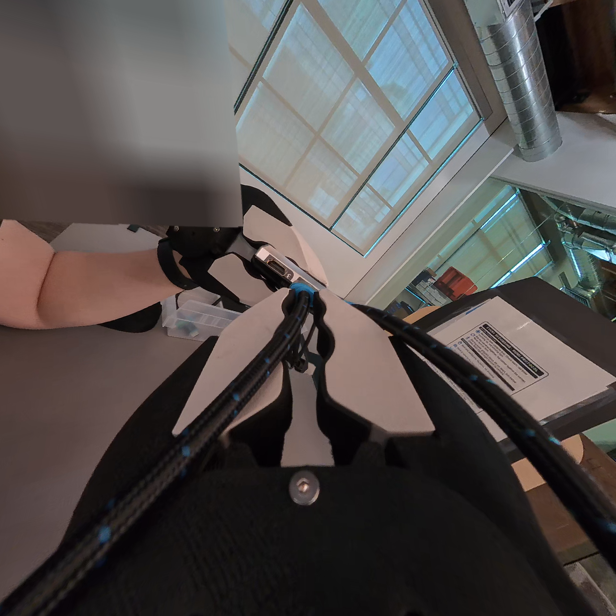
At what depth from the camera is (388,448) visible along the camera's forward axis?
6.2cm

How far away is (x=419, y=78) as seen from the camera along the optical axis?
2604 millimetres

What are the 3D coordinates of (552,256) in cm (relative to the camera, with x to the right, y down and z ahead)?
(462.9, -97.0, 489.7)

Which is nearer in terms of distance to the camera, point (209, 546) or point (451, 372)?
point (209, 546)

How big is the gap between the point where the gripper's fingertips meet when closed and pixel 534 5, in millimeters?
3505

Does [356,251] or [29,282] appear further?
[356,251]

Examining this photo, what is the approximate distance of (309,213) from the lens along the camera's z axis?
315.7cm

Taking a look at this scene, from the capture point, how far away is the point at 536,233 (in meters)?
4.405

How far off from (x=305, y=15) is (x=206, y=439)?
3.192 meters

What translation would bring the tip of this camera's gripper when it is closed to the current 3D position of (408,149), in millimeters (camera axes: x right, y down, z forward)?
(1174, -1836, 2869)

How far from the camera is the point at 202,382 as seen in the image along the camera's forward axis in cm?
7.7

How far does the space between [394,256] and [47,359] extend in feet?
12.036

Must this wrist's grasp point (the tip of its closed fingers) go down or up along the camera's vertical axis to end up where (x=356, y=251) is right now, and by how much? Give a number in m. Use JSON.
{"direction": "up", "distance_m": 0.790}

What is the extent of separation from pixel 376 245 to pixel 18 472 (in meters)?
3.742

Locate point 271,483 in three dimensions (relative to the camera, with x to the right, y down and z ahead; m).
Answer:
(-0.007, 0.035, 0.051)

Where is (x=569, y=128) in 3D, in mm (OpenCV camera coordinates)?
(2601, -1781, 2569)

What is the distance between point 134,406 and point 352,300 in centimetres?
365.5

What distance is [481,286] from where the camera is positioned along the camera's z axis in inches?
194.32

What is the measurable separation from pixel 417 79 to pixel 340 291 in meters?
2.530

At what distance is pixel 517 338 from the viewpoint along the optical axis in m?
0.449

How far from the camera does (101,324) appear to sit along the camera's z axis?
407 millimetres

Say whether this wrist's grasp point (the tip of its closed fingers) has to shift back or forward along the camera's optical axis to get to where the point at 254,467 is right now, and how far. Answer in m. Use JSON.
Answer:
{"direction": "back", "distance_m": 0.091}

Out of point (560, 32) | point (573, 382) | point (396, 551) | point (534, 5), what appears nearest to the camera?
point (396, 551)

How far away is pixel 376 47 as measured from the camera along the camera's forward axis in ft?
7.773

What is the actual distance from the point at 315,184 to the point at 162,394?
323.0 cm

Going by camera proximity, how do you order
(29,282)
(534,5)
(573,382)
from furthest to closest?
(534,5)
(573,382)
(29,282)

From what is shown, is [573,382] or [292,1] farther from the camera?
[292,1]
